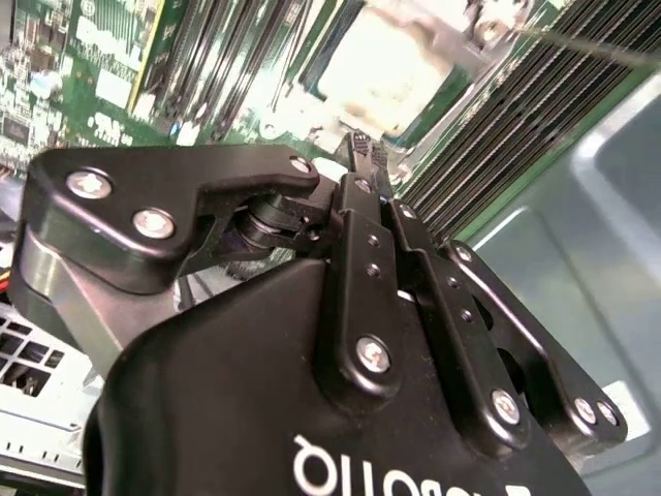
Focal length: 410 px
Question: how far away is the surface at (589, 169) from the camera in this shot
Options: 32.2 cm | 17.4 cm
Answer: 17.4 cm

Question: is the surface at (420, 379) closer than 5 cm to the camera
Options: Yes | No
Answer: No

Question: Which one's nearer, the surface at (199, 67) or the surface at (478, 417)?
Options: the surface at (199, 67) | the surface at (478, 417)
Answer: the surface at (478, 417)

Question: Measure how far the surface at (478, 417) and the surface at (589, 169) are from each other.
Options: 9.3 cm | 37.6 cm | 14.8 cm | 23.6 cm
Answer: 14.8 cm

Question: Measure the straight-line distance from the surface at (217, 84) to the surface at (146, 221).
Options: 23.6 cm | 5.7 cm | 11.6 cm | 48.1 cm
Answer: 11.6 cm

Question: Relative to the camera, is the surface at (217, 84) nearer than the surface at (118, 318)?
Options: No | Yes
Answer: No

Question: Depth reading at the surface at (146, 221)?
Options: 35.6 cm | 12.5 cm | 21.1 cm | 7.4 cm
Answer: 7.4 cm

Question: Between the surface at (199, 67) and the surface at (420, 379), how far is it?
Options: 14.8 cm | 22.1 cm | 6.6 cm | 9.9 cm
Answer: 14.8 cm

